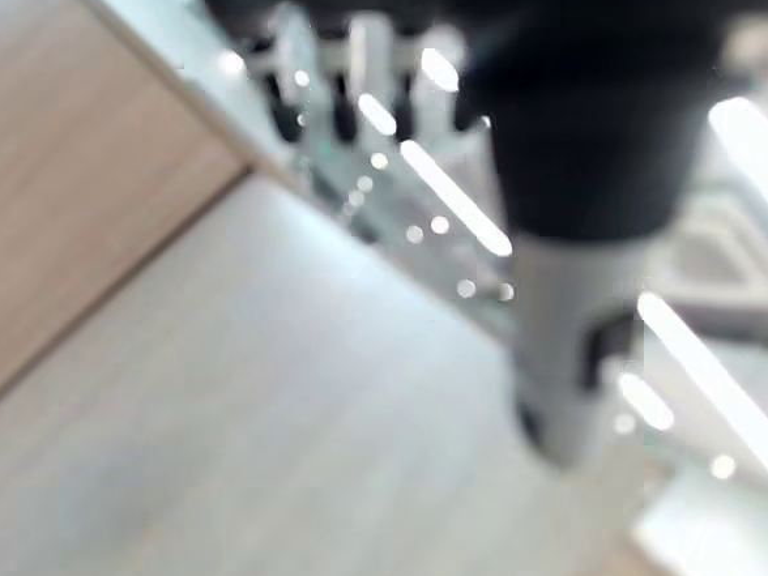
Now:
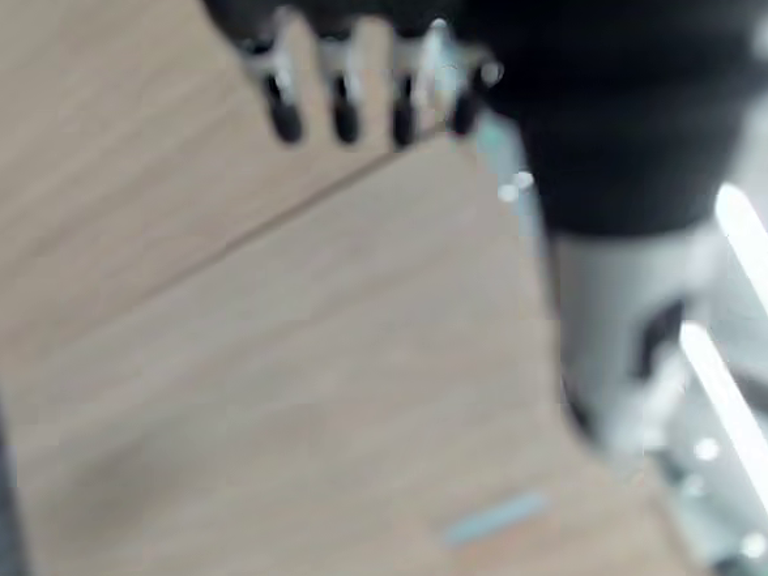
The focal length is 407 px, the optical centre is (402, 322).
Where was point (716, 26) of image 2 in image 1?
on the gripper
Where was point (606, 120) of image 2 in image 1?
on the gripper
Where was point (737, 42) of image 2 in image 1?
on the gripper
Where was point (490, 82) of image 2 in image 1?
on the gripper
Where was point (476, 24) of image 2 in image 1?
on the gripper
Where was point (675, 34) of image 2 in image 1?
on the gripper
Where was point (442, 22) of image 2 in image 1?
on the gripper
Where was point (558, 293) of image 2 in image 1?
moved
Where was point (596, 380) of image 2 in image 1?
moved
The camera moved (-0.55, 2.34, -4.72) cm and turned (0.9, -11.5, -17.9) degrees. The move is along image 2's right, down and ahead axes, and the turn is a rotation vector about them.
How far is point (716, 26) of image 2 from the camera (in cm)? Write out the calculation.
In image 1: it moves with the camera, so can't triangulate
Estimated depth ≈ 4.4 cm
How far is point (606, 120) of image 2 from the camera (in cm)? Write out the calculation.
In image 1: it moves with the camera, so can't triangulate
Estimated depth ≈ 5.6 cm
